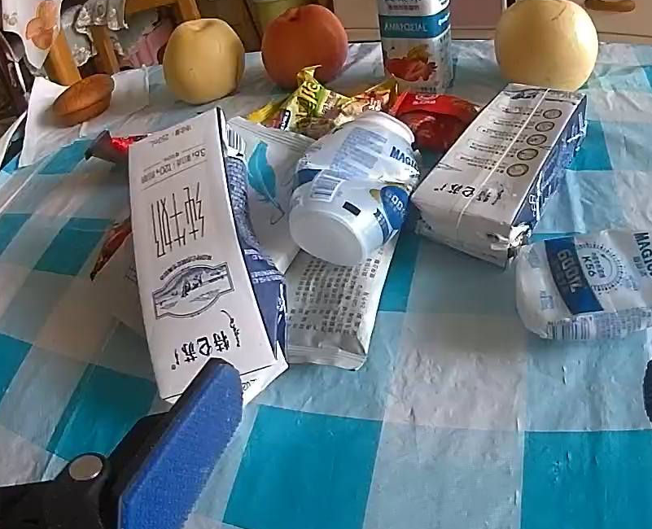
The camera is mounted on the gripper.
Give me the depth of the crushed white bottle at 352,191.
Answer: 8.9in.
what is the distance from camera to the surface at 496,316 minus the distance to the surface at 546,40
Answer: -3.1in.
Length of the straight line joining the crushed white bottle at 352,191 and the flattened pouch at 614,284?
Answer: 4.9in.
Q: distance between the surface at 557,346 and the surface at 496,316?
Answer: 1.3in.
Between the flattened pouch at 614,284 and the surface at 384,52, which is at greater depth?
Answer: The surface at 384,52.
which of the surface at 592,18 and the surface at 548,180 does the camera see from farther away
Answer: The surface at 592,18.
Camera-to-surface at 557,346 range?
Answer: 7.8in.
